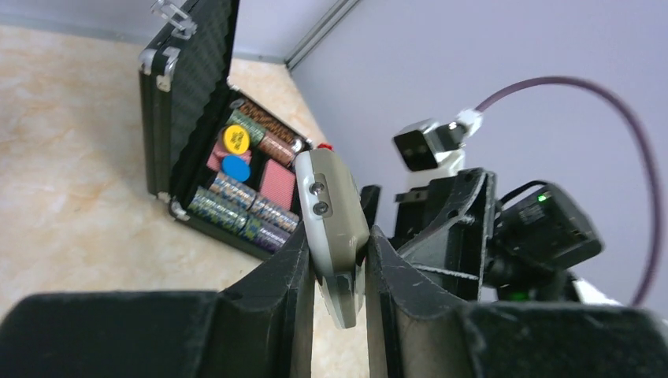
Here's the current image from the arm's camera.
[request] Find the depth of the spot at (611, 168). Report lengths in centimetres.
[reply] The depth is 60.5 centimetres.
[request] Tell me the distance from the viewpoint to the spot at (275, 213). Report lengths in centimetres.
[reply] Somewhere near 55.2 centimetres.
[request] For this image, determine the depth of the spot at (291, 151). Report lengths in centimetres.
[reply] It's 66.2 centimetres away.
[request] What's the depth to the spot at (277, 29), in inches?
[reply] The depth is 31.4 inches.
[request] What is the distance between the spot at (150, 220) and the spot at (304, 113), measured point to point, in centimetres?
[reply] Straight line: 48.6 centimetres.
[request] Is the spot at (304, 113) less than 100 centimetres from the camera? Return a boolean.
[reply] True
